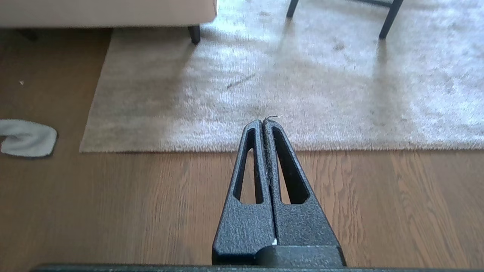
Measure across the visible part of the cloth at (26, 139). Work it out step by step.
True size ≈ 11.2 cm
Opposite edges: (25, 156), (29, 121)
Size in the image = sqrt((29 - 25)^2 + (156 - 121)^2) = 35 px
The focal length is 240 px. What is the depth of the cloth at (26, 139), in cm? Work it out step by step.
Distance from the camera = focal length * true size / size in the image = 240 * 11.2 / 35 = 76.8 cm
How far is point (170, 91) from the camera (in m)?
0.84
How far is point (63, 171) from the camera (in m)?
0.74
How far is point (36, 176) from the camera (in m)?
0.74
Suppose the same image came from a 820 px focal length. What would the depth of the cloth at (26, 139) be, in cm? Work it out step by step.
Distance from the camera = focal length * true size / size in the image = 820 * 11.2 / 35 = 262.4 cm
